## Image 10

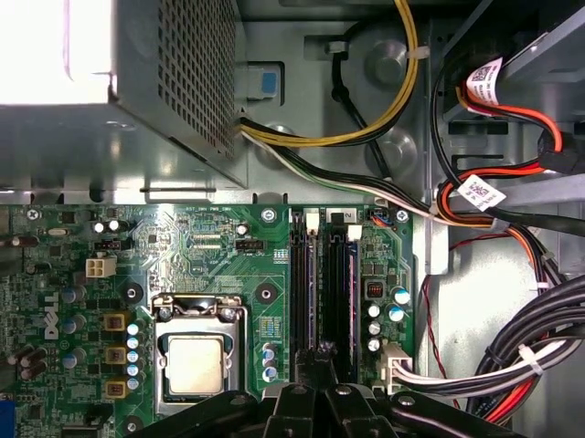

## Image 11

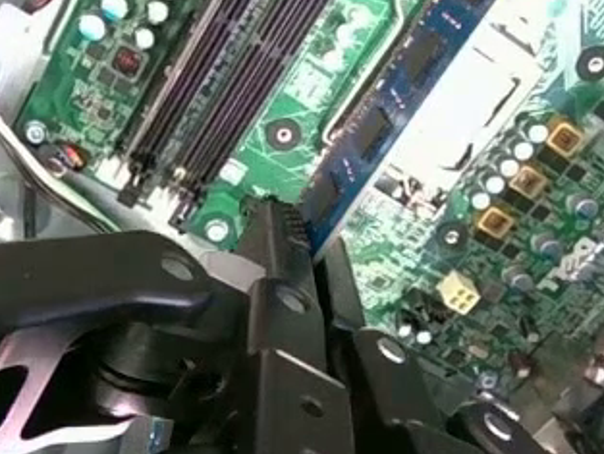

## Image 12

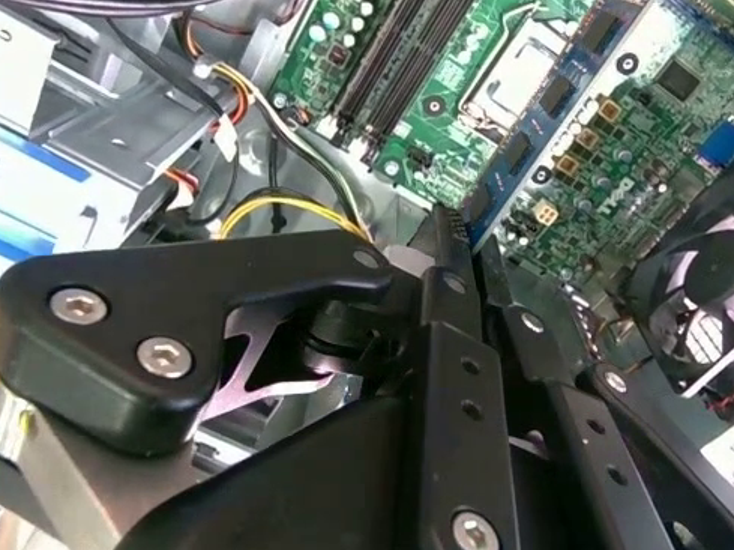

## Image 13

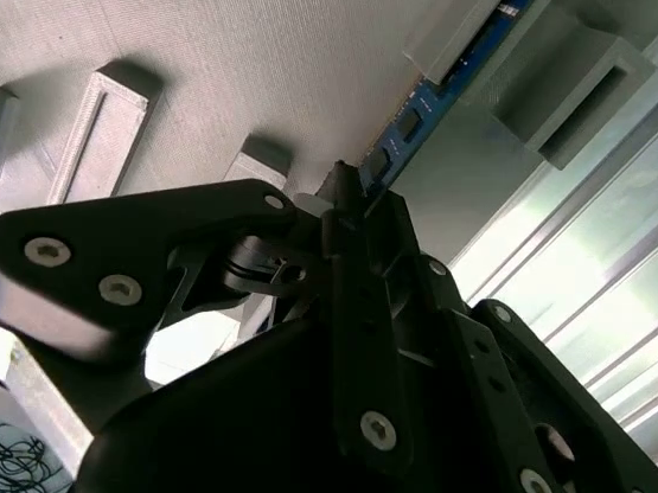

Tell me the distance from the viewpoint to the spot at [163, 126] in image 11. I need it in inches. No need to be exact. 10 inches
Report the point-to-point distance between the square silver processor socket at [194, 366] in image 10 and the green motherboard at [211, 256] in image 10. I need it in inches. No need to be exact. 2 inches
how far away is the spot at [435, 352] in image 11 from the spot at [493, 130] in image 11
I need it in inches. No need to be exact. 4 inches
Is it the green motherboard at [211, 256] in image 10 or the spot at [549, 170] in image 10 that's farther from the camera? the green motherboard at [211, 256] in image 10
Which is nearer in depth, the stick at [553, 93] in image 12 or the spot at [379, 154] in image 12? the stick at [553, 93] in image 12
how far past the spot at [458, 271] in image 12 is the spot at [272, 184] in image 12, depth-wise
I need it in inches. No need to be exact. 9 inches
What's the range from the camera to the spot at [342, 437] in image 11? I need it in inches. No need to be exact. 4 inches
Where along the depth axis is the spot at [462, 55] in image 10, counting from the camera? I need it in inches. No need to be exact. 6 inches
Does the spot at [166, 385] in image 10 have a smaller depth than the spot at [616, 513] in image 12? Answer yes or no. no
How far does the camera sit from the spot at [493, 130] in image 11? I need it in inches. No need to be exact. 11 inches
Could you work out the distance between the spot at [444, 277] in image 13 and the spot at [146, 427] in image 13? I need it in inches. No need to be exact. 3 inches
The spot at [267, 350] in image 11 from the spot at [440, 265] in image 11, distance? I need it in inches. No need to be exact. 8 inches
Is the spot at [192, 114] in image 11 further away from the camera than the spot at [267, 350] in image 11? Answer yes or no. yes
